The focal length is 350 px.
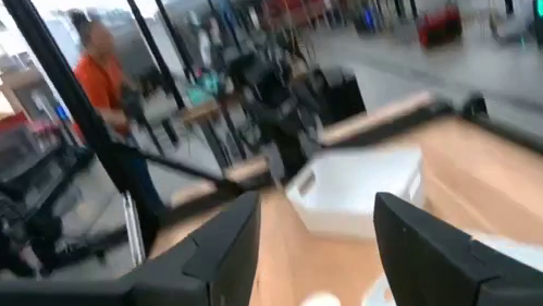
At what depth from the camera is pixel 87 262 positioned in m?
0.851

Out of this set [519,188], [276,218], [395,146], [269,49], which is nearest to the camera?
[519,188]

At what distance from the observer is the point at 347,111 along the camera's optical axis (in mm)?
2394

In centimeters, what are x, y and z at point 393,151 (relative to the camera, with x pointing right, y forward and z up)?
(19.6, 55.7, 0.2)

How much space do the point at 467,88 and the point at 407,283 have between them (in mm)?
3515

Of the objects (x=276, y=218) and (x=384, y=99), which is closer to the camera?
(x=276, y=218)

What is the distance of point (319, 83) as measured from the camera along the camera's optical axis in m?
0.632

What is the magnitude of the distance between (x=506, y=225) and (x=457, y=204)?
7.9 cm

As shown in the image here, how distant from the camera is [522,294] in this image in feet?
0.158

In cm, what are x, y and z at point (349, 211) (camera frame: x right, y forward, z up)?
(11.3, 50.7, -8.5)

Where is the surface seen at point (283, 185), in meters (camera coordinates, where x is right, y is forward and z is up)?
(0.027, 0.776, -0.071)

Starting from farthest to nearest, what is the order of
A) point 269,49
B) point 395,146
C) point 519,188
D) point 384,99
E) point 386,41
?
point 386,41
point 384,99
point 395,146
point 269,49
point 519,188

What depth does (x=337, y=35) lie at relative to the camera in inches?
188.89

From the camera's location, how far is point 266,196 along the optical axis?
79.2 centimetres

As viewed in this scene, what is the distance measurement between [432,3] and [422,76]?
172.6 centimetres

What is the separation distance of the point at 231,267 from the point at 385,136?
801 millimetres

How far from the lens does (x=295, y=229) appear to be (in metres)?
0.628

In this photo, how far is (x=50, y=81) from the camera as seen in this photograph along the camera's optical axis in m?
0.679

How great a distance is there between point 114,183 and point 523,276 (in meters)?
0.804

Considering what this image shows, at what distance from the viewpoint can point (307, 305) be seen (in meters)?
0.371

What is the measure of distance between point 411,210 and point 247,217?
0.042 meters

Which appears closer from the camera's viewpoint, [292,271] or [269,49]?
[292,271]

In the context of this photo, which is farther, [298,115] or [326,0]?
[326,0]
